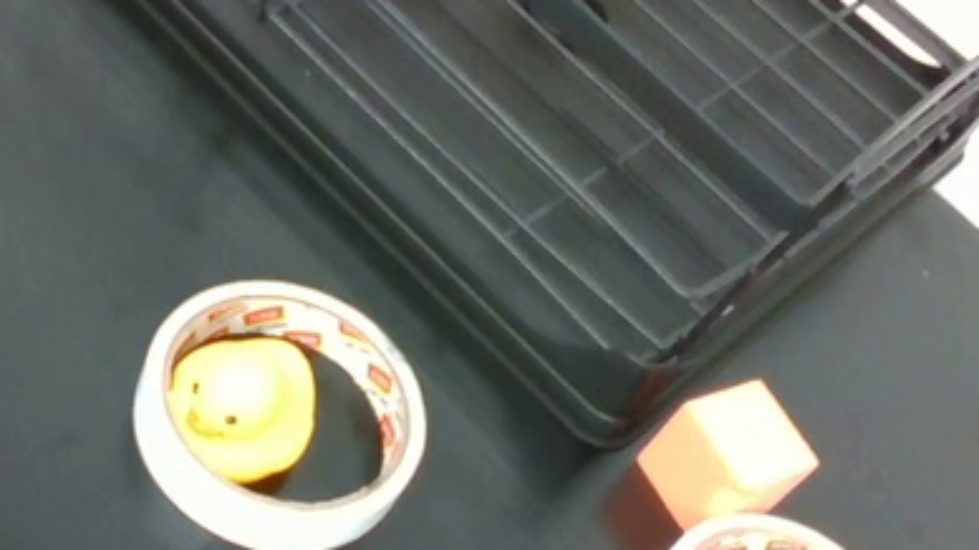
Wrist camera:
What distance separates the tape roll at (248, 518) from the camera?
About 46.3 centimeters from the camera.
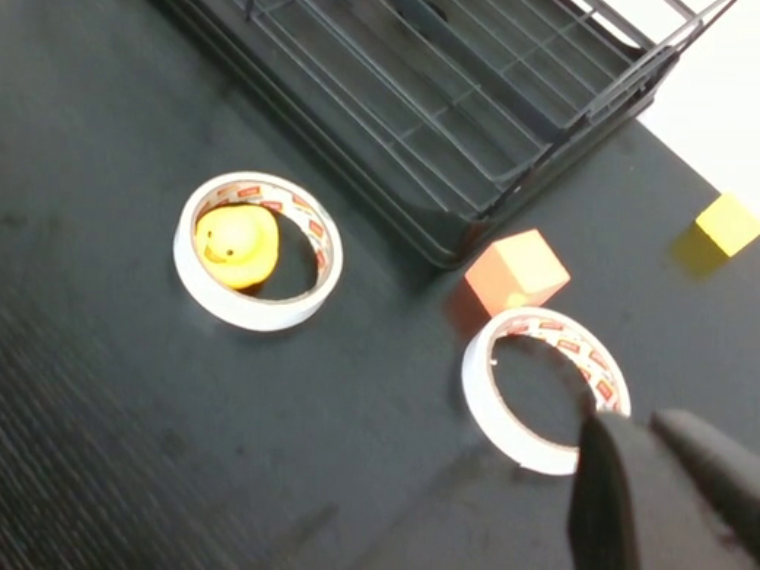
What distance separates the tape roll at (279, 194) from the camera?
About 51.0 centimeters from the camera.
